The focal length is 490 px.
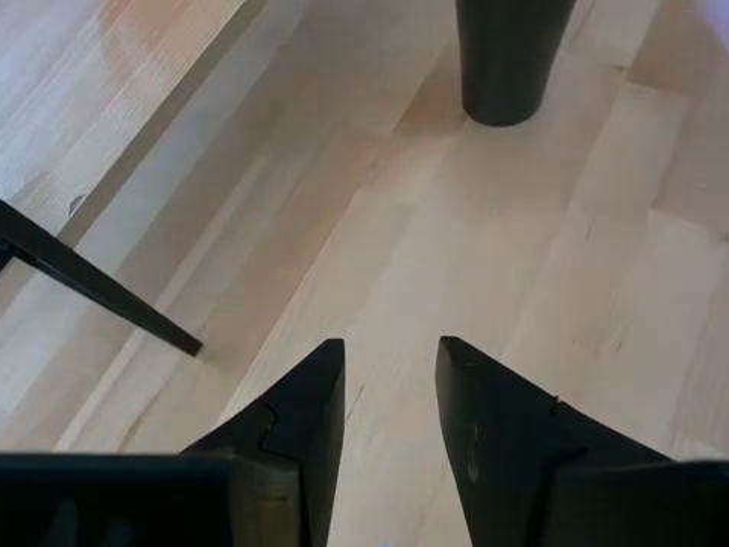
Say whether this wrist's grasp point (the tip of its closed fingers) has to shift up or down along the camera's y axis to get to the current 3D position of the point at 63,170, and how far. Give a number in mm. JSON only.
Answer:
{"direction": "up", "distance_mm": 68}

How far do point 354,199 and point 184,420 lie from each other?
0.196m

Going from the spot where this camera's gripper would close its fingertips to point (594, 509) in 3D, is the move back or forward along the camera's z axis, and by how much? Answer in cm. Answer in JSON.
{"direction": "back", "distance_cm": 6.0}

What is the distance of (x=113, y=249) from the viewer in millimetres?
388

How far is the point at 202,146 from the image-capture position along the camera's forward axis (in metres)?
0.420

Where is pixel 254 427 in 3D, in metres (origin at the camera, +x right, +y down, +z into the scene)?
(-0.015, 0.021, 0.065)

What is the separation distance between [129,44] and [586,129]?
30.9 centimetres

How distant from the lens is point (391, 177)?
1.235 feet

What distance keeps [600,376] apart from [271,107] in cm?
33.1

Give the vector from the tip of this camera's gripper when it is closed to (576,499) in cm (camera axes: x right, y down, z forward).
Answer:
(1.7, 0.4, -5.6)

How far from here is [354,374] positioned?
0.316 metres

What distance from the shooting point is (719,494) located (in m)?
0.036

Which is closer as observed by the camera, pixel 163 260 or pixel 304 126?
pixel 163 260

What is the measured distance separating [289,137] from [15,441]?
0.998ft

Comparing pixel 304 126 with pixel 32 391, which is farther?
pixel 304 126

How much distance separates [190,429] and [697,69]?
44.7 centimetres

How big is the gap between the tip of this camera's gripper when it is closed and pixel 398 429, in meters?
0.202

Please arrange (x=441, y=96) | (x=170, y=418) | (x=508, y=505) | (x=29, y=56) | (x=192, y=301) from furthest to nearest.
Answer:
(x=441, y=96), (x=192, y=301), (x=170, y=418), (x=29, y=56), (x=508, y=505)

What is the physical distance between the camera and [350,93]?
0.420 m

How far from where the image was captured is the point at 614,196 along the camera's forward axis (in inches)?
13.39

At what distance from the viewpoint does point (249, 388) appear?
0.322 meters

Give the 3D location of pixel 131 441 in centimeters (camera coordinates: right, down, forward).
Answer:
(-15.6, 11.2, 31.9)

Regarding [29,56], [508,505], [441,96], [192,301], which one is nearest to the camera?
[508,505]

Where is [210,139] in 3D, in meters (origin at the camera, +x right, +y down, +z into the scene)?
(-0.134, -0.117, 0.424)

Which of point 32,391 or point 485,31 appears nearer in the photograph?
point 485,31

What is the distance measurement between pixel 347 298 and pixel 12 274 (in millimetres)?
286

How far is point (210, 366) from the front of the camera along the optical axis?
33.3 cm
